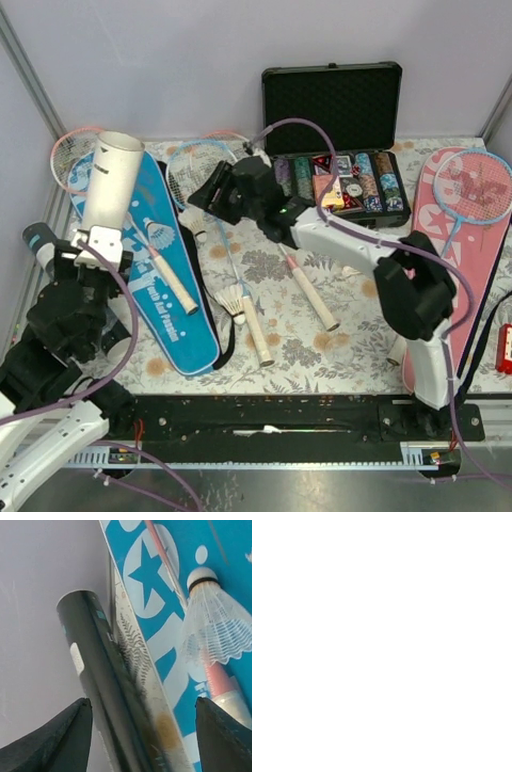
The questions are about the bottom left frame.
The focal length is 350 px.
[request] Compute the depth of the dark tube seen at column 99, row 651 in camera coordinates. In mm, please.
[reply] Approx. 468 mm
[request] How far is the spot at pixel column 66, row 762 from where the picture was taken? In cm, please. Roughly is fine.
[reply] Approx. 10 cm
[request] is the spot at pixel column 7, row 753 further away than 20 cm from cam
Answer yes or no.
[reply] No
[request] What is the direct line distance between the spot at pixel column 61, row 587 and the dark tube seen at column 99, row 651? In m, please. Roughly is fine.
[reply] Approx. 0.15 m
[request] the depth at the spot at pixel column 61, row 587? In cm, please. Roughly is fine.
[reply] Approx. 56 cm
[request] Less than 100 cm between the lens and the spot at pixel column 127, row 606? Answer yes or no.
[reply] Yes
